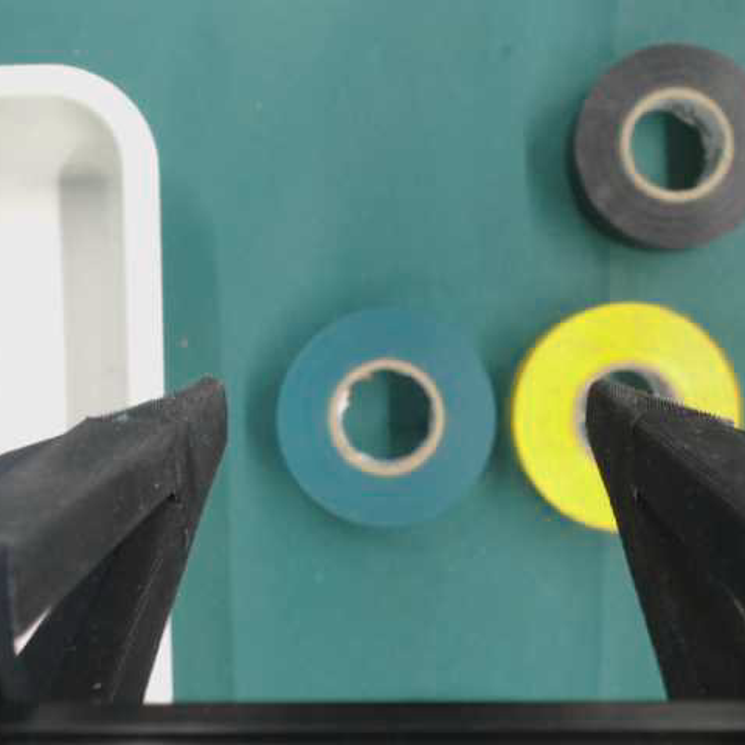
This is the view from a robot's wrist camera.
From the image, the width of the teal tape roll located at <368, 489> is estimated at 72 millimetres.
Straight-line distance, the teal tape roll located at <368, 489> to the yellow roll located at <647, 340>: 106 millimetres.
